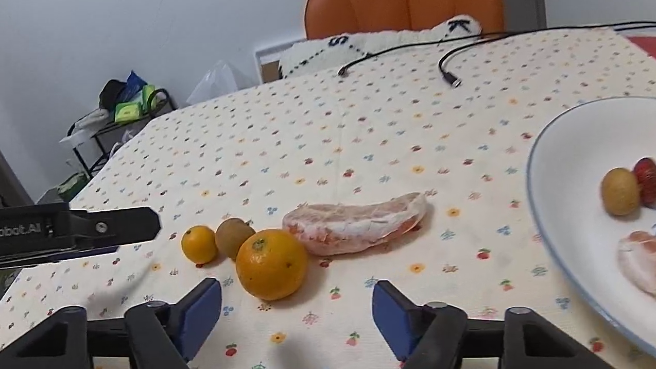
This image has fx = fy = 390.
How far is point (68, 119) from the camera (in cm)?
203.6
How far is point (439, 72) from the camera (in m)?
0.375
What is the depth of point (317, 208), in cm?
24.2
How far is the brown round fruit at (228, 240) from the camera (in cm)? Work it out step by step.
Physical span ≈ 2.4 cm
Endpoints: (220, 252), (243, 221)
Apparent span = √((243 − 220)² + (252 − 221)²) = 39 px
Depth = focal length × physical span / apparent span = 390 × 2.4 / 39 = 24.0 cm
